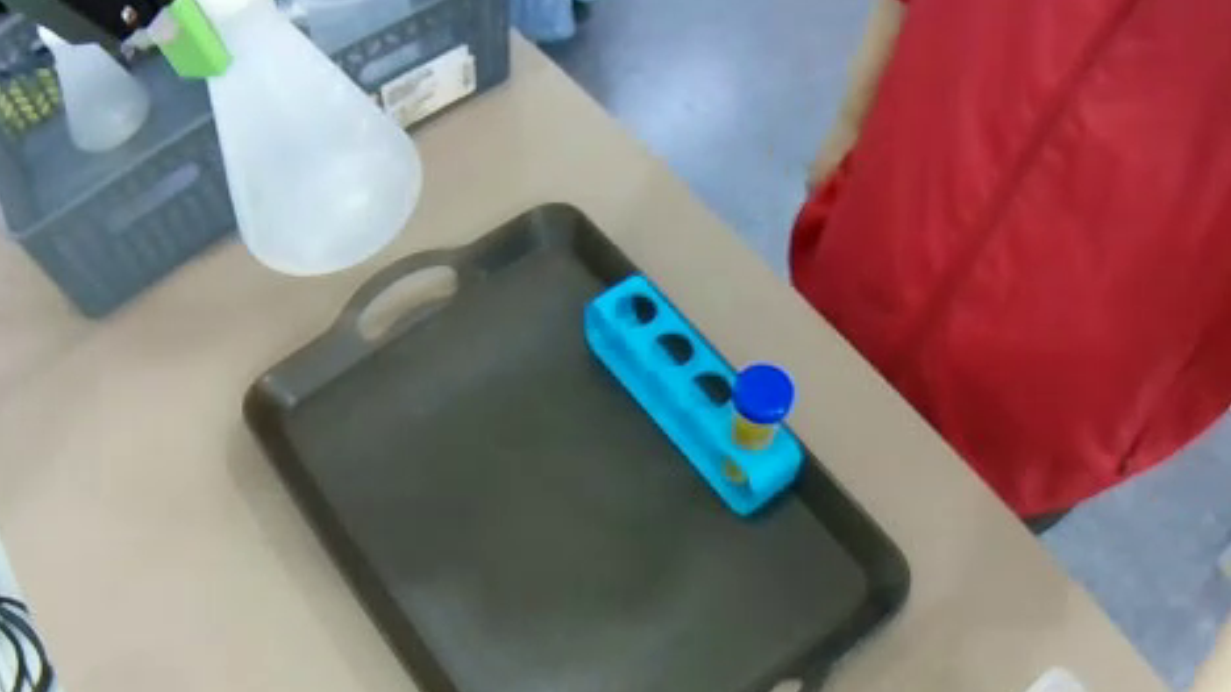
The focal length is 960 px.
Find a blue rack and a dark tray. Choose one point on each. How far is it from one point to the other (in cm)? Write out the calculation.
Blue rack: at (661, 361), depth: about 61.5 cm
Dark tray: at (590, 619), depth: about 58.7 cm
Offset in the image plane: about 16.9 cm
Depth offset = 61.5 - 58.7 = 2.8 cm
Straight-line distance = sqrt(offset in the image plane^2 + depth offset^2) = sqrt(16.9^2 + 2.8^2) = 17.1 cm
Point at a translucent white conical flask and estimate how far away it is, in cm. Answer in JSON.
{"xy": [322, 172], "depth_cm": 34.8}
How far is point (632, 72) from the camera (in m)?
2.053
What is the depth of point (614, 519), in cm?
61.5
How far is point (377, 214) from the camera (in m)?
0.373
